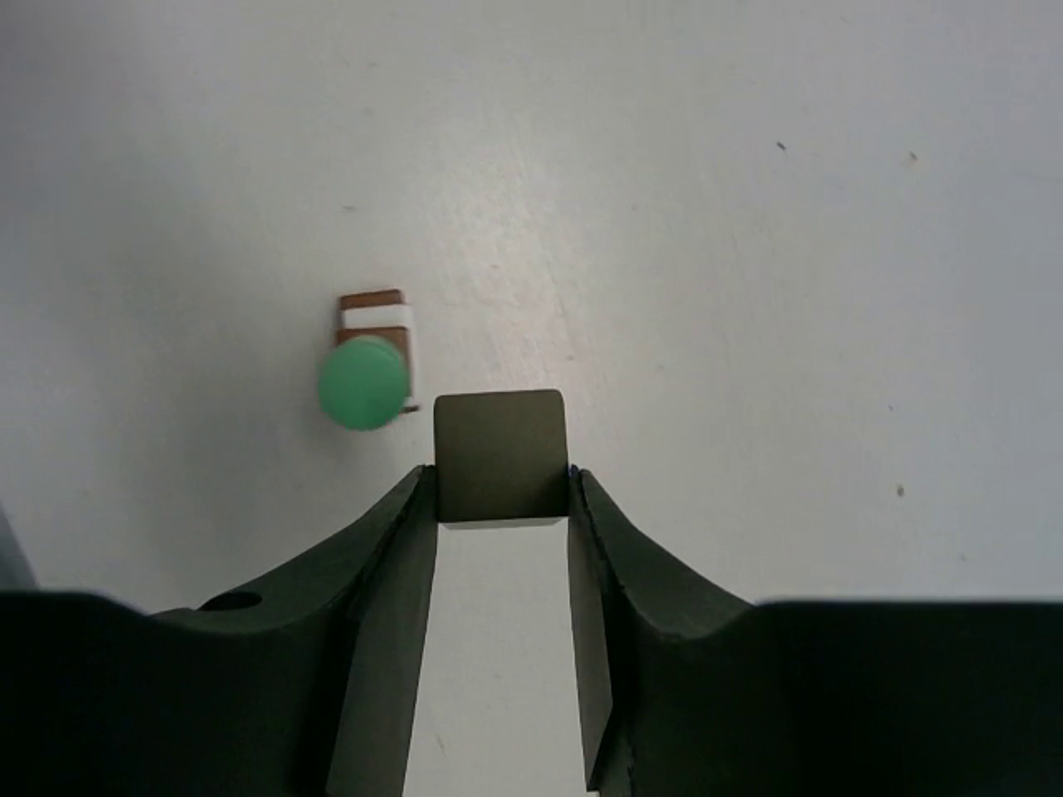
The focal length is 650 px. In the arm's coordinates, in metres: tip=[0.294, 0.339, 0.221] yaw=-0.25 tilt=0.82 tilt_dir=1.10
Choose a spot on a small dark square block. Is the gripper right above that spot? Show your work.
Small dark square block: at (500, 440)
Spot straight below the gripper: (504, 480)
Error right in the picture ≈ -0.002 m
Error up in the picture ≈ 0.010 m
Picture right, in the arm's axes = (cos(yaw), sin(yaw)) = (cos(-0.25), sin(-0.25)) = (0.969, -0.247)
Picture up, in the arm's axes = (-sin(yaw), cos(yaw)) = (0.247, 0.969)
Move = error right × picture right + error up × picture up = -0.002 × (0.969, -0.247) + 0.010 × (0.247, 0.969) = (0.001, 0.010) m
Goal = tip + move = (0.294, 0.339) + (0.001, 0.010) = (0.295, 0.349) m
Distance to move = √(0.001² + 0.010²) = 0.010 m
Lined up (within 0.02 m)? 0.010 < 0.02, so yes
